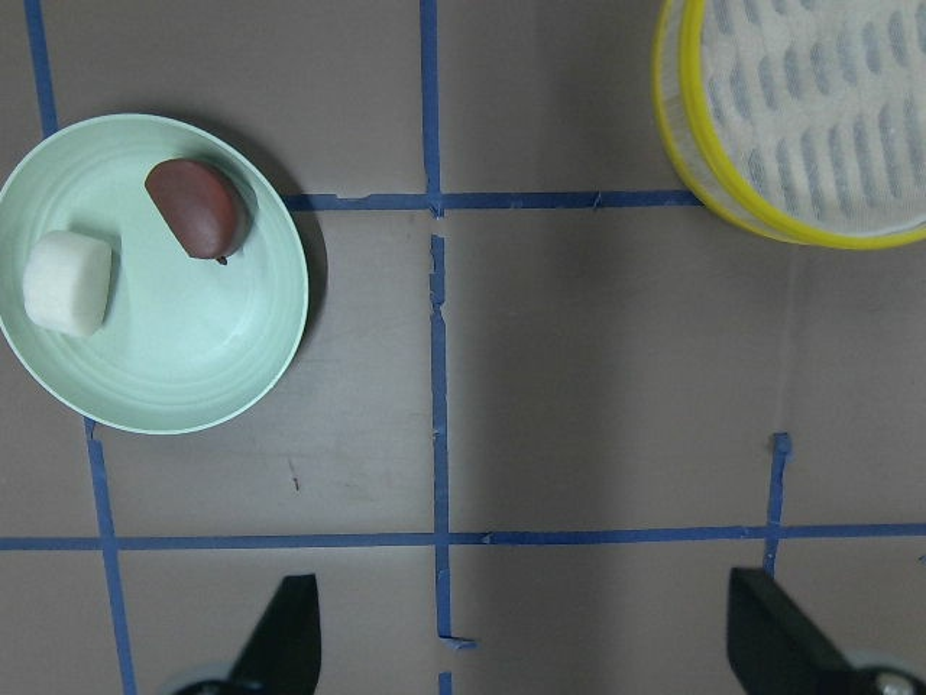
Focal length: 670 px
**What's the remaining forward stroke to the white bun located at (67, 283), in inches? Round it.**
10 inches.

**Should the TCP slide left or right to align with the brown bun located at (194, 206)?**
For the brown bun located at (194, 206), it's left.

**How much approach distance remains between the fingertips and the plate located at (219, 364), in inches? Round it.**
11 inches in the pointing direction.

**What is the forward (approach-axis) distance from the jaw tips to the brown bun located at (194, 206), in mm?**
245 millimetres or so.

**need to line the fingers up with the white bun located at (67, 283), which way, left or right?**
Left!

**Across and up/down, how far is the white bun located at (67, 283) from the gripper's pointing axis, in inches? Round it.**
Move the gripper 10 inches left and 3 inches up.

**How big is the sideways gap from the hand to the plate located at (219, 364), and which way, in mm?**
Looks like 181 millimetres left.

